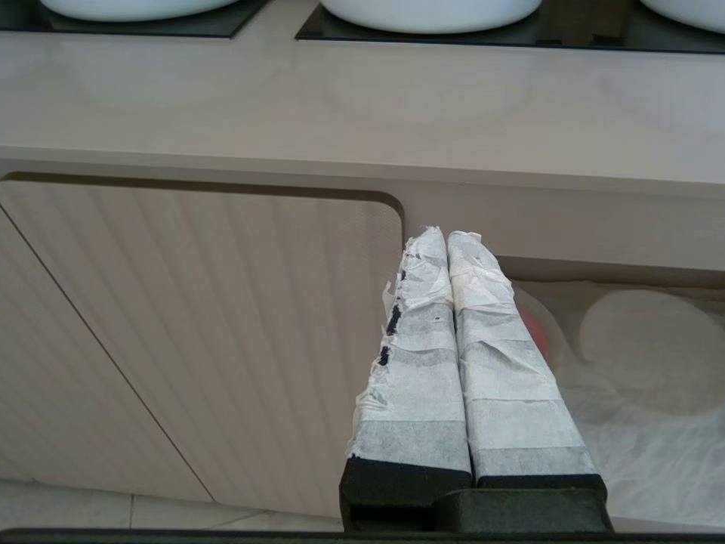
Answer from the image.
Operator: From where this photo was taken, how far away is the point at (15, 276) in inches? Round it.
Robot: 23
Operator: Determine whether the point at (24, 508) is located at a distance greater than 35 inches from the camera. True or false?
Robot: True
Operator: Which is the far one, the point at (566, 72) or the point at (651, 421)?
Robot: point at (651, 421)
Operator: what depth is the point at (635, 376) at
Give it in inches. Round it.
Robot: 29
